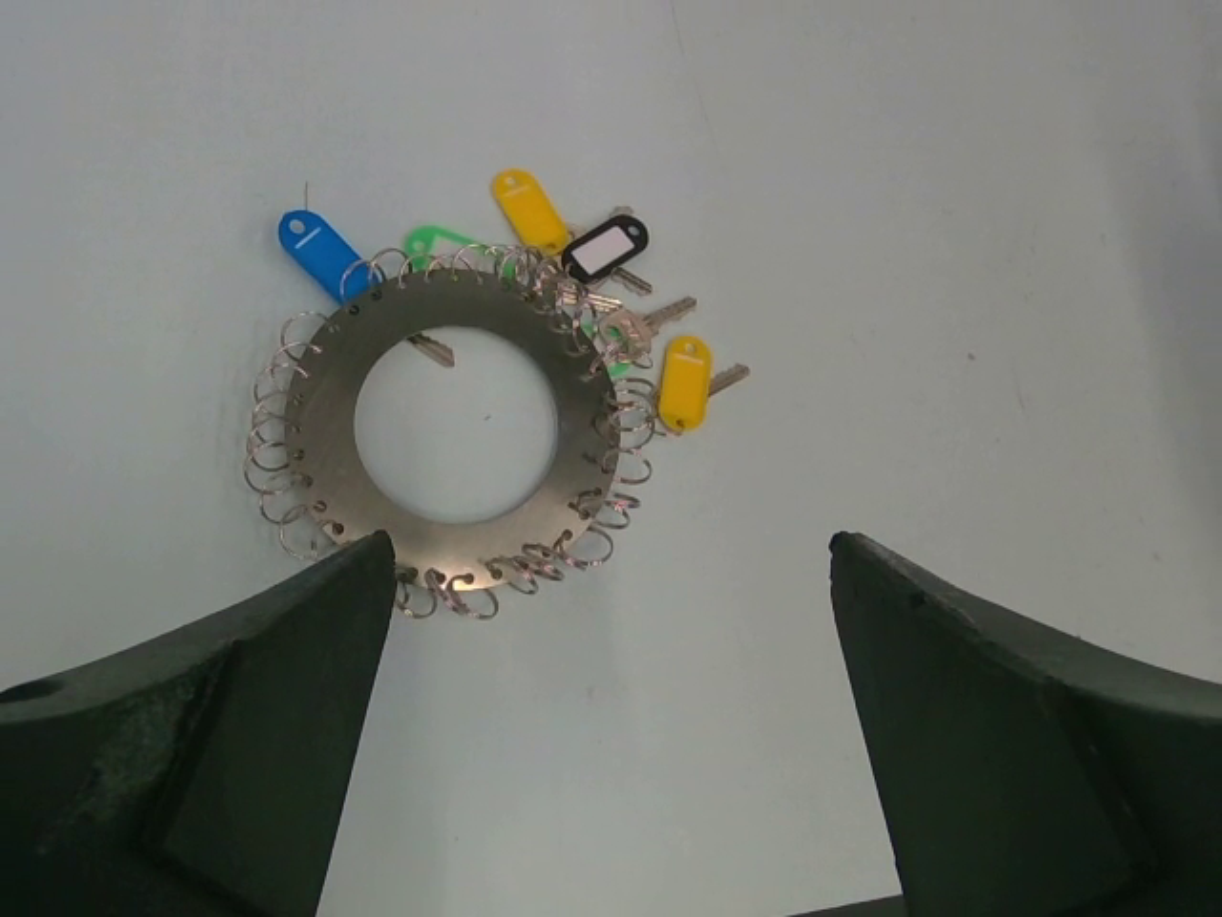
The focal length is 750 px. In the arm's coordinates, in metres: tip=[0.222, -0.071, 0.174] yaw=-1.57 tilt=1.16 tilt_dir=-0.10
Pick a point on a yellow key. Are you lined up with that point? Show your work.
Yellow key: at (520, 195)
Spot straight below the gripper: (521, 613)
Gap right in the image: about -0.007 m
Gap up in the image: about 0.190 m
Image right, in the arm's axes = (cos(yaw), sin(yaw)) = (cos(-1.57), sin(-1.57)) = (0.001, -1.000)
Image up, in the arm's axes = (-sin(yaw), cos(yaw)) = (1.000, 0.001)
Move = gap right * image right + gap up * image up = -0.007 * (0.001, -1.000) + 0.190 * (1.000, 0.001) = (0.190, 0.007) m
New position = tip + move = (0.222, -0.071) + (0.190, 0.007) = (0.412, -0.064) m
Distance to move = sqrt(0.190^2 + 0.007^2) = 0.190 m
Lined up (within 0.02 m)? 0.190 >= 0.02, so no
